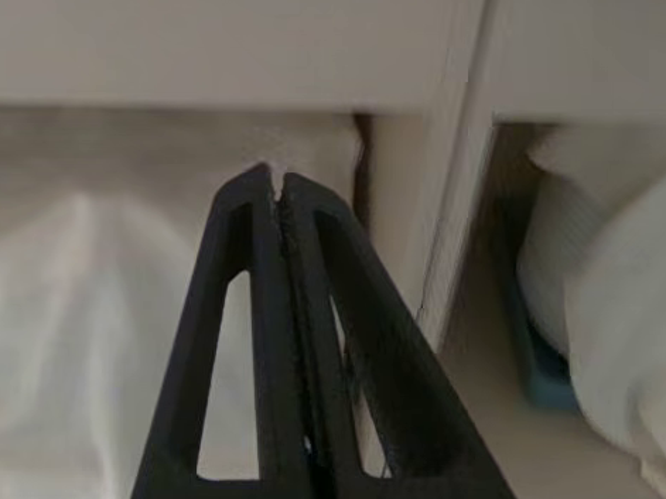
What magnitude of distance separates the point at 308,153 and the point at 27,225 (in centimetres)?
23.9

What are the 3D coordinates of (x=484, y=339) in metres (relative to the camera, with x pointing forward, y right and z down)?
(0.921, 0.142, 0.085)

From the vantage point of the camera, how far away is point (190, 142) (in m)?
0.765

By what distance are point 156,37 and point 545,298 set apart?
1.647 ft

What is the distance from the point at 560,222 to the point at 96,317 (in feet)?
1.319

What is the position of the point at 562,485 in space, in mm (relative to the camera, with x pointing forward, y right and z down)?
(828, 192, 201)

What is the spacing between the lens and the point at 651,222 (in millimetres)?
728

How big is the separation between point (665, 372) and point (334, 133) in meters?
0.343

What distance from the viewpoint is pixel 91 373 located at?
2.457 feet

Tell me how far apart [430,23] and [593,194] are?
32.4 centimetres

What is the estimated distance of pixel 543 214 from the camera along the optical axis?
0.848 metres

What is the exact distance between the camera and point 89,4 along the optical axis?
18.17 inches

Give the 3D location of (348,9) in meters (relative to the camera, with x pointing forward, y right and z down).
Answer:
(0.479, 0.007, -0.125)

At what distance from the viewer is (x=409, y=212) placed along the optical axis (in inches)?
23.97

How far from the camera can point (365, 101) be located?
524mm

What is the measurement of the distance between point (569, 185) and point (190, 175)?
31.6 centimetres

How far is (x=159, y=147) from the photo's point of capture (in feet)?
2.463

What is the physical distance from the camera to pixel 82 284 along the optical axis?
2.365 feet
